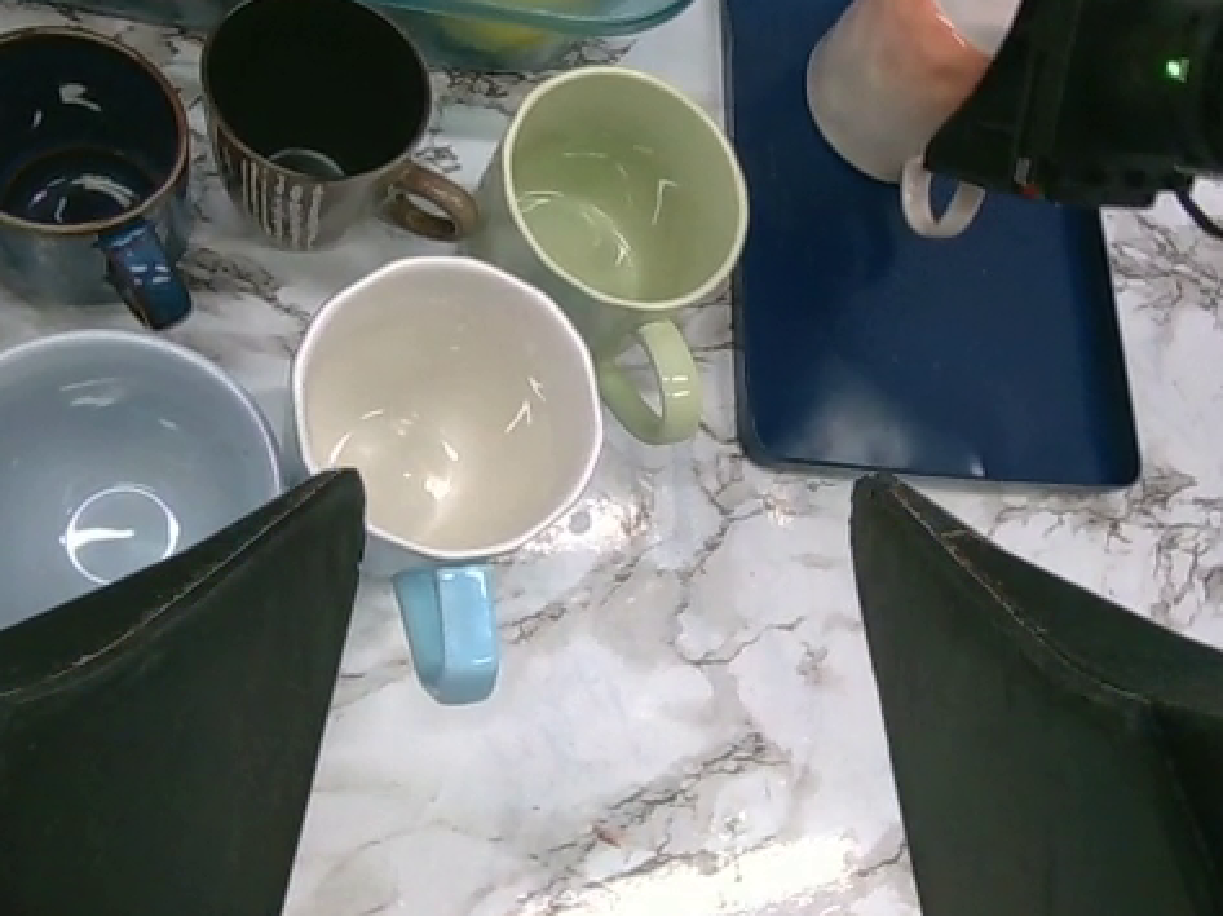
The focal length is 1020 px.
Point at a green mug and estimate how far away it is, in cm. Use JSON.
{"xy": [608, 197], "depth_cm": 40.5}
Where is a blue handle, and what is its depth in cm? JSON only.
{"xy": [448, 619], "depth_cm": 26.2}
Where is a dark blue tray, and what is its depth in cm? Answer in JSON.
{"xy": [903, 353], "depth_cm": 46.8}
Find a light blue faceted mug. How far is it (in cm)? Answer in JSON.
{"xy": [443, 384], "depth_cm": 32.5}
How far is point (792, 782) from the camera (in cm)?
39.2
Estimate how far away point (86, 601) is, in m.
0.097
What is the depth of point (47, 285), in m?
0.313
